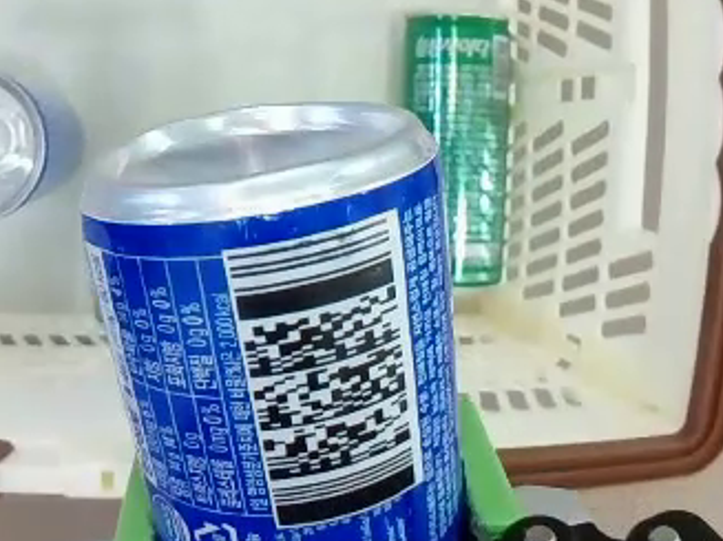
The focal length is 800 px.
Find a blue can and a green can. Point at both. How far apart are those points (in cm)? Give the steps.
Blue can: at (295, 425), depth ≈ 9.8 cm
Green can: at (463, 144), depth ≈ 35.8 cm
Difference across the image ≈ 11.0 cm
Depth difference = 35.8 - 9.8 = 26.0 cm
Straight-line distance = √(difference across the image² + depth difference²) = √(11.0² + 26.0²) = 28.2 cm
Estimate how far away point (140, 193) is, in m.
0.096
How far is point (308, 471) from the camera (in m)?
0.099
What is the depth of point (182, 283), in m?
0.094
